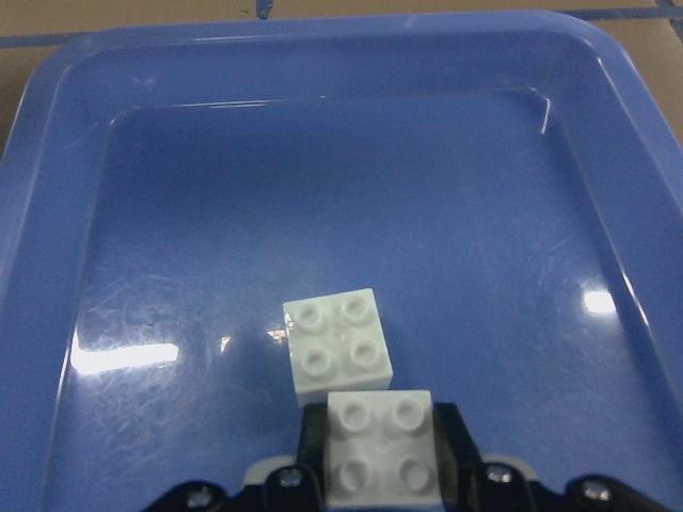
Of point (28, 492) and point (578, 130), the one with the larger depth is point (578, 130).
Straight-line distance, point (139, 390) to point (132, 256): 57mm.
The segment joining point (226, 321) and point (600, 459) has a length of 140mm.
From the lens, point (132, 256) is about 202mm away.
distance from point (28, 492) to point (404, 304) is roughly 141mm
